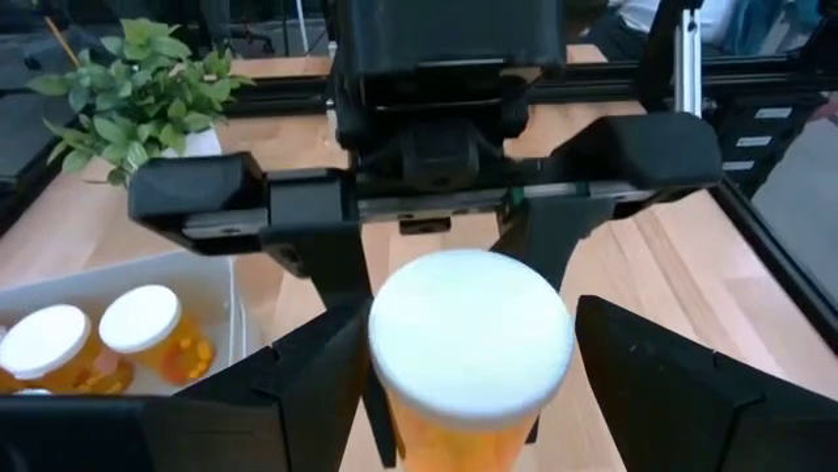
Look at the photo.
[request] Turn this picture upside down. Is the pill bottle at pixel (149, 329) then on the left or right of the white cap at pixel (473, 321)?
[reply] right
[request] First claim: the white cap at pixel (473, 321) is nearer the camera than the pill bottle at pixel (149, 329). Second claim: the pill bottle at pixel (149, 329) is nearer the camera than the white cap at pixel (473, 321). Which is false, the first claim or the second claim?
[reply] the second claim
[request] In standard image pixel coordinates, would the check x(the white cap at pixel (473, 321)) < x(the pill bottle at pixel (149, 329)) pass?
[reply] no
[request] If someone denied that the white cap at pixel (473, 321) is farther from the camera than the pill bottle at pixel (149, 329), would they be wrong or right?
[reply] right
